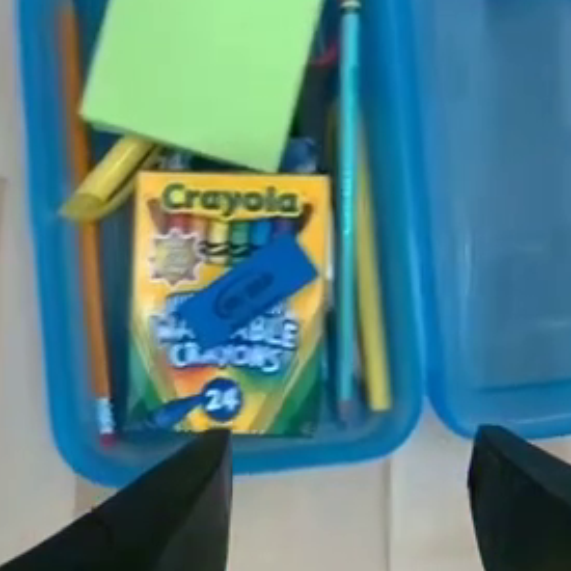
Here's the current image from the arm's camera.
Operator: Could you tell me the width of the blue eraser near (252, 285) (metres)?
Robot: 0.019 m
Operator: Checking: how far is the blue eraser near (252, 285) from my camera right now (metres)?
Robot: 0.246 m
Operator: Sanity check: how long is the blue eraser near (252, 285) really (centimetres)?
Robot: 5.0 cm
